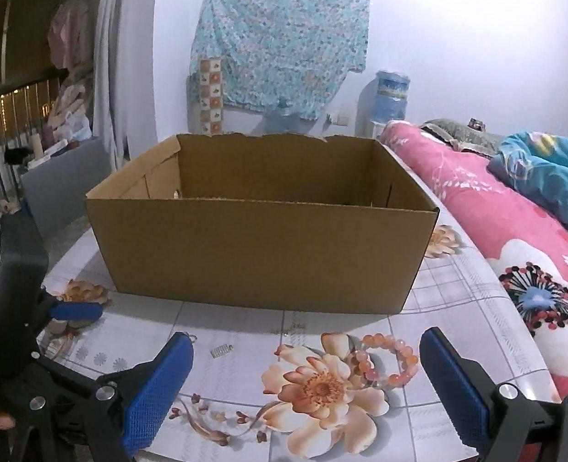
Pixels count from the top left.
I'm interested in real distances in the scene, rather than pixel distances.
direct distance pixel 194,263–pixel 211,232 ... 4cm
direct distance pixel 204,266–pixel 233,100 ... 213cm
direct distance pixel 311,399–pixel 310,287 ... 9cm
distant one of pixel 233,100, pixel 303,296 ... pixel 233,100
pixel 194,263 observed depth ... 23cm
measured depth of pixel 310,287 ... 23cm
shallower of pixel 311,399 and pixel 211,232 ... pixel 311,399
depth to pixel 204,266 ... 23cm
